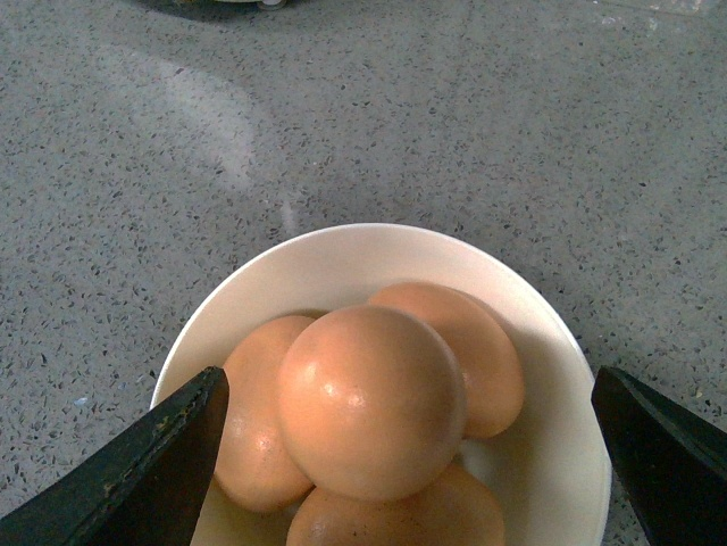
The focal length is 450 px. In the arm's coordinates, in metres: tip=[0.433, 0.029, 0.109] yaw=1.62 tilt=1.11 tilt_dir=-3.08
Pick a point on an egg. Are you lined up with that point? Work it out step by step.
Egg: at (372, 404)
Going straight down, the gripper lands at: (400, 380)
Gap right in the picture ≈ -0.006 m
Gap up in the picture ≈ -0.008 m
Picture right, in the arm's axes = (cos(yaw), sin(yaw)) = (cos(1.62), sin(1.62)) = (-0.049, 0.999)
Picture up, in the arm's axes = (-sin(yaw), cos(yaw)) = (-0.999, -0.049)
Move = gap right × picture right + gap up × picture up = -0.006 × (-0.049, 0.999) + (-0.008) × (-0.999, -0.049) = (0.008, -0.006) m
Target = tip + move = (0.433, 0.029) + (0.008, -0.006) = (0.441, 0.023) m
Distance to move = √(0.008² + (-0.006)²) = 0.010 m
Lined up (within 0.02 m)? 0.010 < 0.02, so yes
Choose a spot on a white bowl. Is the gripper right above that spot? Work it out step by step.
White bowl: at (546, 466)
Going straight down, the gripper lands at: (400, 380)
Gap right in the picture ≈ 0.043 m
Gap up in the picture ≈ -0.010 m
Picture right, in the arm's axes = (cos(yaw), sin(yaw)) = (cos(1.62), sin(1.62)) = (-0.049, 0.999)
Picture up, in the arm's axes = (-sin(yaw), cos(yaw)) = (-0.999, -0.049)
Move = gap right × picture right + gap up × picture up = 0.043 × (-0.049, 0.999) + (-0.010) × (-0.999, -0.049) = (0.008, 0.043) m
Target = tip + move = (0.433, 0.029) + (0.008, 0.043) = (0.441, 0.072) m
Distance to move = √(0.008² + 0.043²) = 0.044 m
Lined up (within 0.02 m)? 0.044 ≥ 0.02, so no
